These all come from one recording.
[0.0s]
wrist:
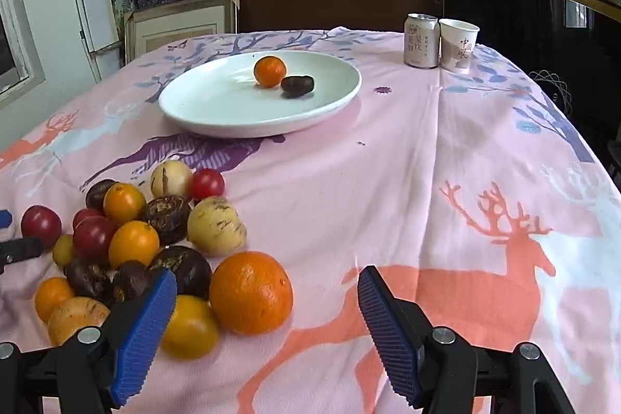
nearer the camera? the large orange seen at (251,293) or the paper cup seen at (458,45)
the large orange
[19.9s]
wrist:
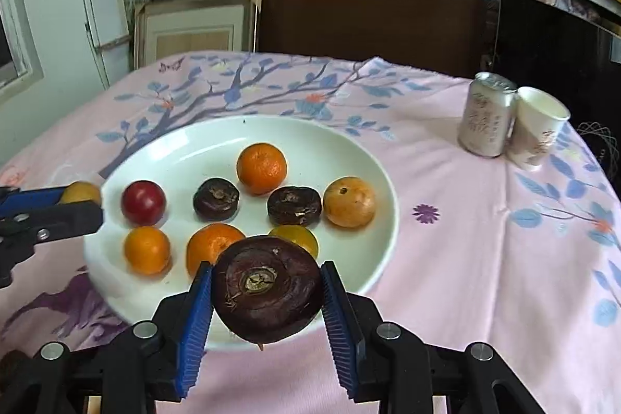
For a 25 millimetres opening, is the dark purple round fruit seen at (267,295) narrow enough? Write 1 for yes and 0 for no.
0
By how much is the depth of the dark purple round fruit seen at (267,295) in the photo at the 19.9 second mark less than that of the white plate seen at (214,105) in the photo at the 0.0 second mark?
303 millimetres
